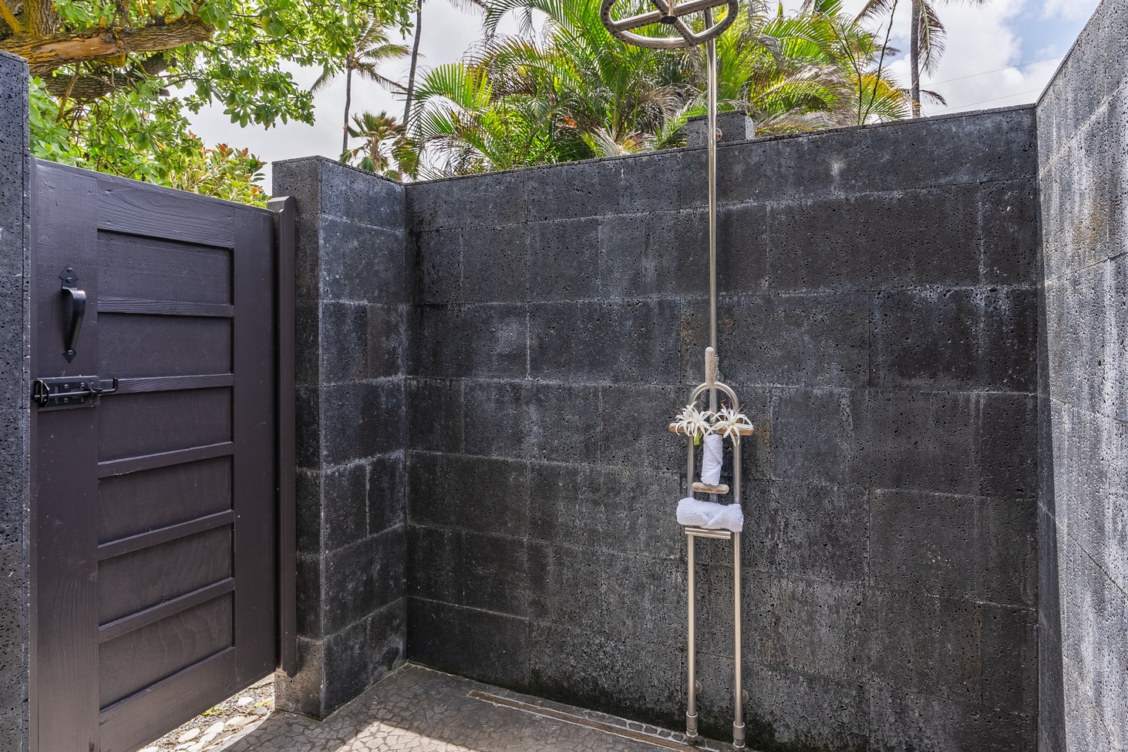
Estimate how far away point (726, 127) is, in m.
2.256
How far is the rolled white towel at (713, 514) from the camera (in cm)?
202.0
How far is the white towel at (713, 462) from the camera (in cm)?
203.9
